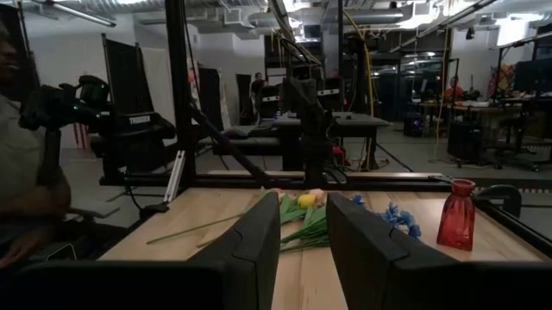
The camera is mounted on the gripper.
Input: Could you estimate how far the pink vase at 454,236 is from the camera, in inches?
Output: 18.3 in.
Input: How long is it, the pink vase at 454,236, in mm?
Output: 115 mm.
